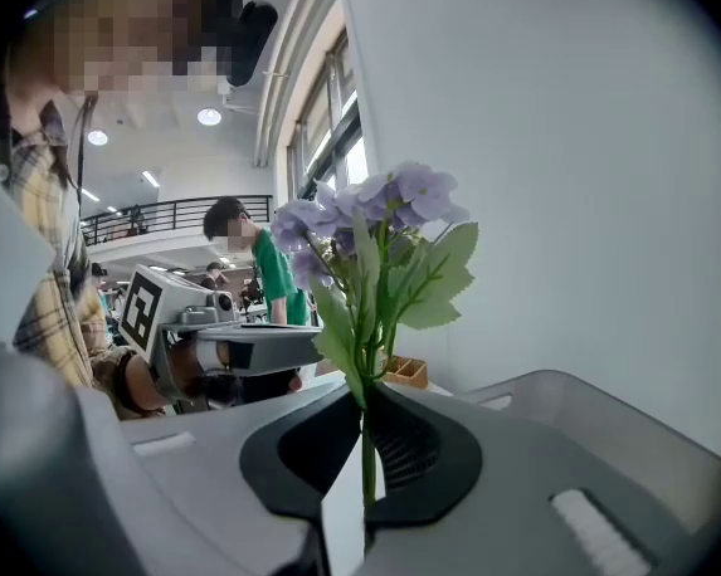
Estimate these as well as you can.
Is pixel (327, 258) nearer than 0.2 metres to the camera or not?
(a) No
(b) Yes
b
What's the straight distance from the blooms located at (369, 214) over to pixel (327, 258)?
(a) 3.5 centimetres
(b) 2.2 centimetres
a
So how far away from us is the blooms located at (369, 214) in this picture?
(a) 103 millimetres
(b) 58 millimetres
a
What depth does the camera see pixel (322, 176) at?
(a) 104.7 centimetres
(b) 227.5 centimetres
b
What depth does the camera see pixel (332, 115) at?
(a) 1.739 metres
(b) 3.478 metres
a
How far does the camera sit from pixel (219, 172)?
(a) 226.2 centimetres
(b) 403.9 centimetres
b
